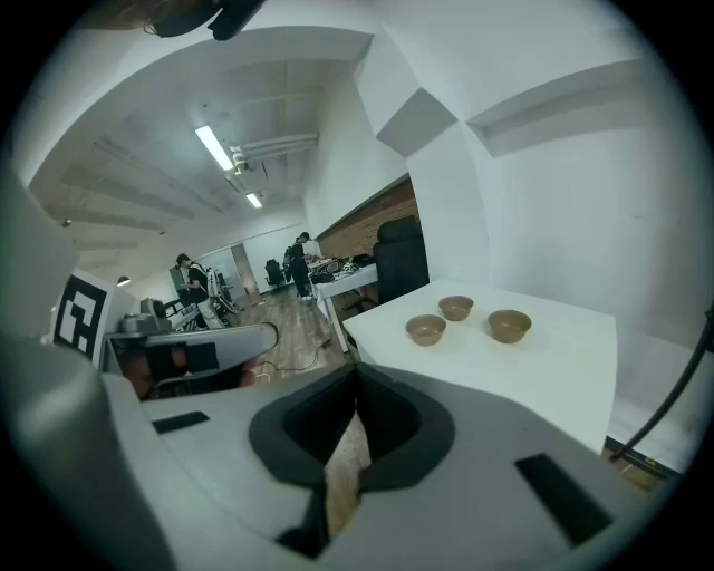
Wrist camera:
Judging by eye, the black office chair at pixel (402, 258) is 1.220 m from the camera.
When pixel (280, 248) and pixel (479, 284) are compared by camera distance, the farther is pixel (280, 248).
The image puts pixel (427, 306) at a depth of 0.649 m.
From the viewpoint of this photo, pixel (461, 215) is 0.652 m away.
